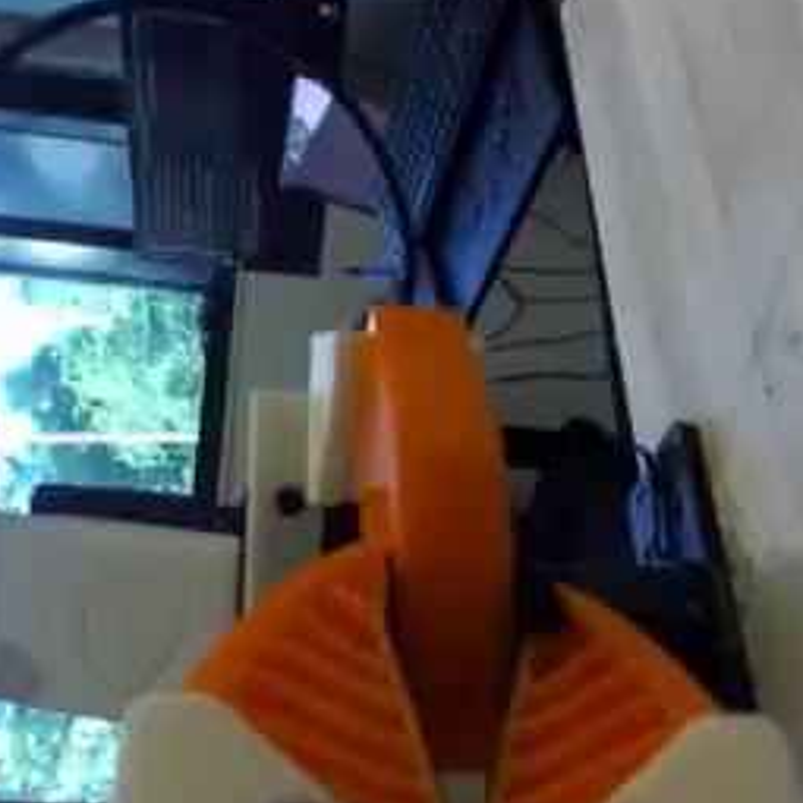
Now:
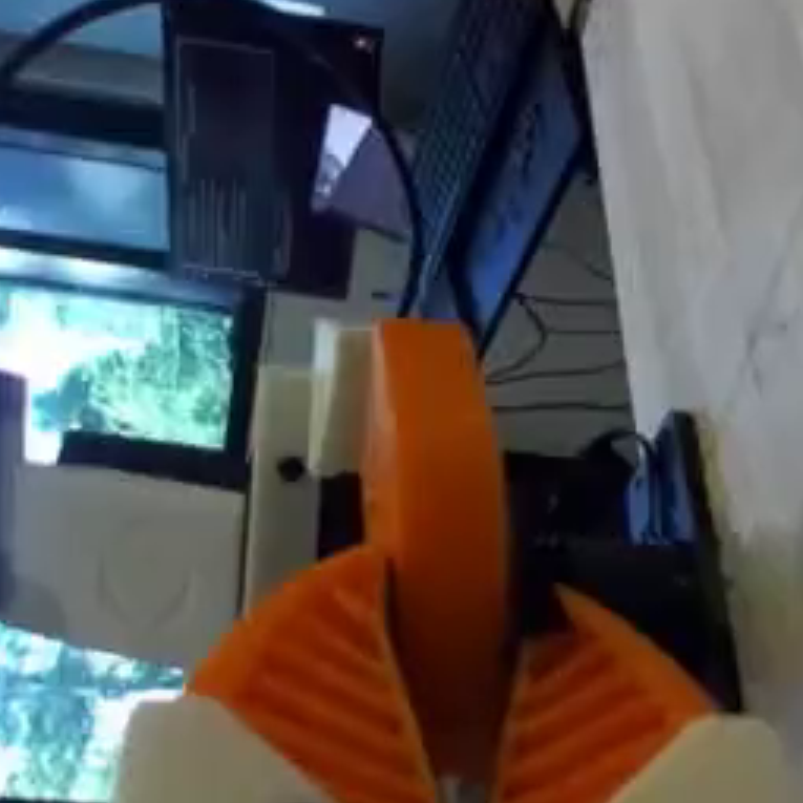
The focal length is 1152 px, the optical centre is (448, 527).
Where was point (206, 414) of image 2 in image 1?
[178, 387]
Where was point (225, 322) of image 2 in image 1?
[195, 298]
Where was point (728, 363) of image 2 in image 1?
[733, 369]
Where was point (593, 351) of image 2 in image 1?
[571, 318]
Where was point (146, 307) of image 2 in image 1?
[113, 285]
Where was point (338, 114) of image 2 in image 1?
[304, 86]
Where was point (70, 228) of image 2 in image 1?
[31, 208]
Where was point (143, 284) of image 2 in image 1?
[109, 265]
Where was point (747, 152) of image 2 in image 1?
[749, 145]
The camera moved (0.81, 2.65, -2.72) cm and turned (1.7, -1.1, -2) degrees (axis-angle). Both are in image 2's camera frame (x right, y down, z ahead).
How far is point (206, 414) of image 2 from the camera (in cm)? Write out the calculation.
Same point in image 1: (178, 387)
Lens distortion: small
Corrected for the turn = (178, 387) rotated by (-1.7, 1.1, 2) degrees = (206, 413)
Parallax in y = 413 - 414 = -1 px, too small to triangulate
Estimated depth: about 345.7 cm
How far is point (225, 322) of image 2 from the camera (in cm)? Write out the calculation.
Same point in image 1: (195, 298)
Lens distortion: small
Corrected for the turn = (195, 298) rotated by (-1.7, 1.1, 2) degrees = (227, 326)
Parallax in y = 326 - 322 = 4 px, too small to triangulate
Estimated depth: about 354.3 cm
